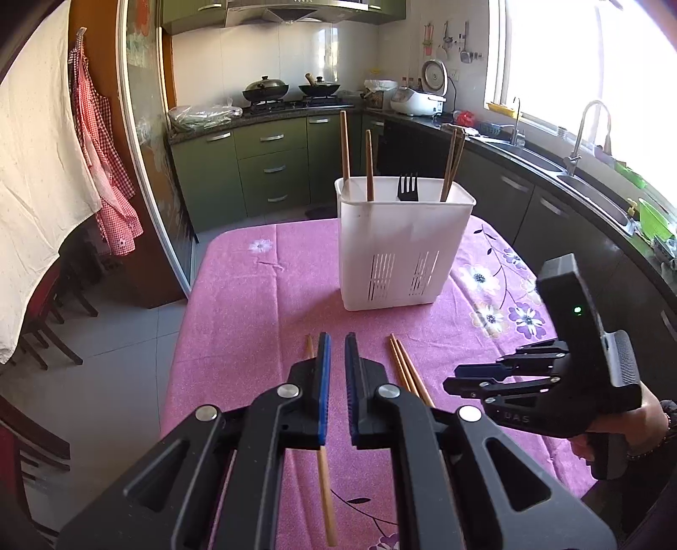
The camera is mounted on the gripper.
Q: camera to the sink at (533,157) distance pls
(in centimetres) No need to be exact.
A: 91 centimetres, roughly.
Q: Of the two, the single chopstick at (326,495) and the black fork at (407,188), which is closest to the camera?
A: Going with the single chopstick.
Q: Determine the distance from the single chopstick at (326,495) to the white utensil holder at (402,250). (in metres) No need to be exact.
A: They're about 0.26 metres apart.
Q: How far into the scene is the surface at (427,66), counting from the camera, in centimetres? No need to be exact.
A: Close to 119 centimetres.
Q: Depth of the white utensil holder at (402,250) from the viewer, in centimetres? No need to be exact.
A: Depth: 27 centimetres.
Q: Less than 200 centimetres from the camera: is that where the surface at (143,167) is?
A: Yes.
